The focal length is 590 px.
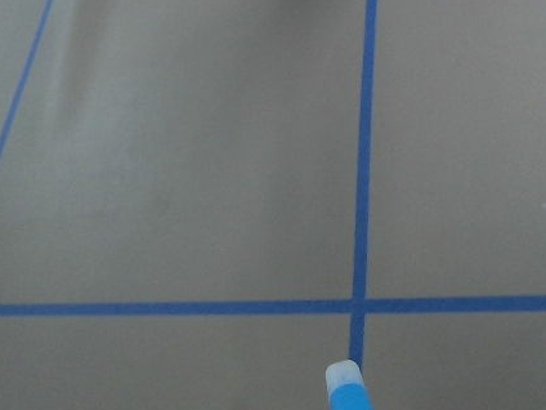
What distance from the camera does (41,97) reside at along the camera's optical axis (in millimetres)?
636

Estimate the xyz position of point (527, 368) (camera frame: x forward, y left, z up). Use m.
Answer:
(0.349, -0.153, -0.098)

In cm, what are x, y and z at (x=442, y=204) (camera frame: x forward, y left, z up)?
(41.8, -12.1, 0.0)

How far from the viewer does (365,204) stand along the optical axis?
439 mm

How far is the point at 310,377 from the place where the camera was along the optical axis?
1.294 feet

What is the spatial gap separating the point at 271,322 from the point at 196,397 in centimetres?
7.0

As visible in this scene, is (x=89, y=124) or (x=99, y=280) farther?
(x=89, y=124)

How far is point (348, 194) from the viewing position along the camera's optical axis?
449 millimetres

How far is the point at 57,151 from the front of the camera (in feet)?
1.93

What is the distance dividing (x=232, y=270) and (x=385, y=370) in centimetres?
13.9

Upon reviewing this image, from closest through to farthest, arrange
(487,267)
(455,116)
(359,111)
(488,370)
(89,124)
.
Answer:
(488,370) → (487,267) → (455,116) → (359,111) → (89,124)

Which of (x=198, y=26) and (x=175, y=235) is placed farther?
(x=198, y=26)

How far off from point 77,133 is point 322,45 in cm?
25.1

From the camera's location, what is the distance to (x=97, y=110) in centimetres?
59.8

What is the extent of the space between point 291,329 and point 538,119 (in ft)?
0.78

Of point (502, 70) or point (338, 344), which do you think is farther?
point (502, 70)

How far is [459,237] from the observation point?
1.319 feet

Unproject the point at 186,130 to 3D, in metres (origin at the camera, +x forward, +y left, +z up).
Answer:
(0.542, 0.078, 0.067)

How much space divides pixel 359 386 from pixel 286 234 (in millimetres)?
238

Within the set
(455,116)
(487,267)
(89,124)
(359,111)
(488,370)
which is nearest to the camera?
(488,370)

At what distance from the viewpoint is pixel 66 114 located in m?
0.61

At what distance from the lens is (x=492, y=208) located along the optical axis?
1.323ft

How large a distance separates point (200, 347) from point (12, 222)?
24.1cm
